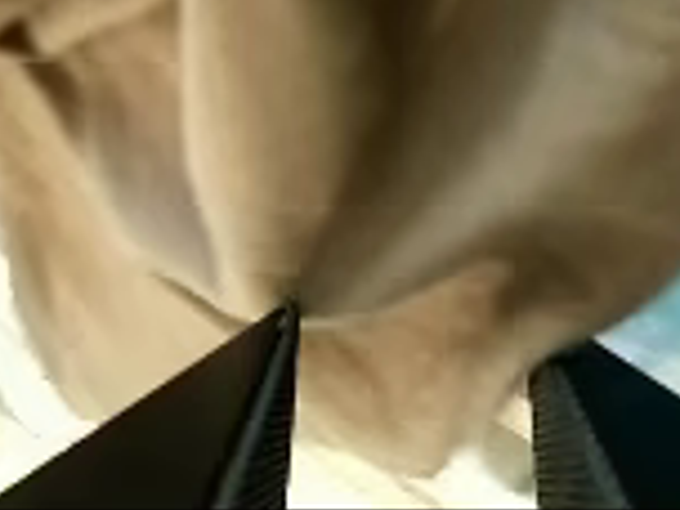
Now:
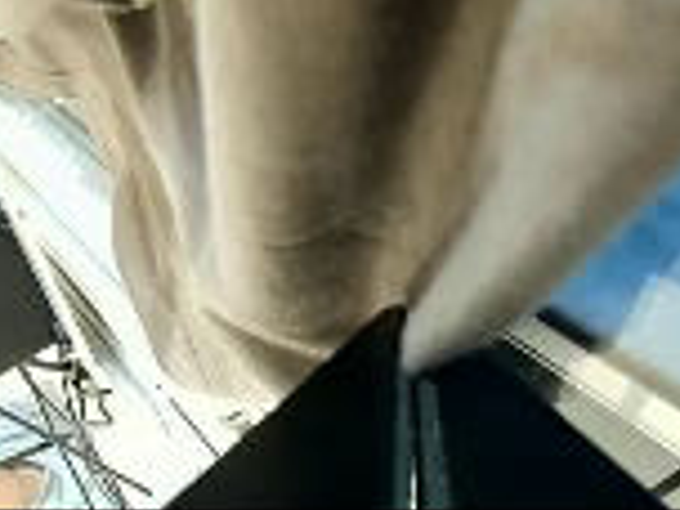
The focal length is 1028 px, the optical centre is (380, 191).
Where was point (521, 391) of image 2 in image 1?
on the gripper
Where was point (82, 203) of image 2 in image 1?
out of view
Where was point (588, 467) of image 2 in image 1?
on the gripper
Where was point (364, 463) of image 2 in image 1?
on the gripper
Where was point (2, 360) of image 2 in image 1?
out of view
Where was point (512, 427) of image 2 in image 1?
on the gripper
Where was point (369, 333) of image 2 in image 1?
on the gripper
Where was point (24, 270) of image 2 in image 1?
out of view
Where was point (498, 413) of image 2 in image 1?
on the gripper
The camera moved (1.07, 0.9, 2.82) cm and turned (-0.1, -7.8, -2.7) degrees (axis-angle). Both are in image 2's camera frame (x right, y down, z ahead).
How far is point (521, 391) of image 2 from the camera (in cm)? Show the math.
Same point in image 1: it moves with the camera, so can't triangulate
Depth: about 13.1 cm
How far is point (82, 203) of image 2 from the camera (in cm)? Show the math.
Same point in image 1: out of view, so can't triangulate
Depth: about 49.0 cm
